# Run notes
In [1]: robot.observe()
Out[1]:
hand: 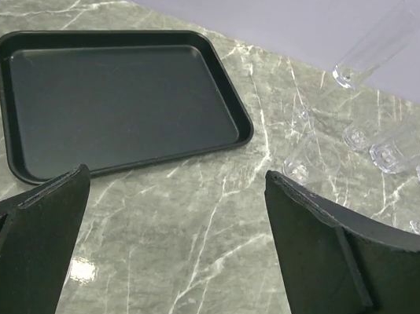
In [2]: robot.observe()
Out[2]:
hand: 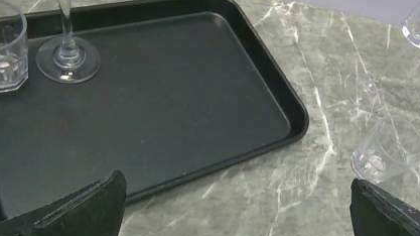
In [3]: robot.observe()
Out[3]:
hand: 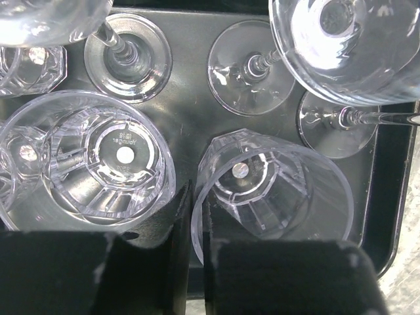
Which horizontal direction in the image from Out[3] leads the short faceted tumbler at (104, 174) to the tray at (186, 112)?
Right
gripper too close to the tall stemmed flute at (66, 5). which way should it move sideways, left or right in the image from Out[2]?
Right
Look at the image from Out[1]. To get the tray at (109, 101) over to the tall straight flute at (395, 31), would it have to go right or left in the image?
Right
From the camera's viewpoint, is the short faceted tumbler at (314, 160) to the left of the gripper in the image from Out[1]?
No
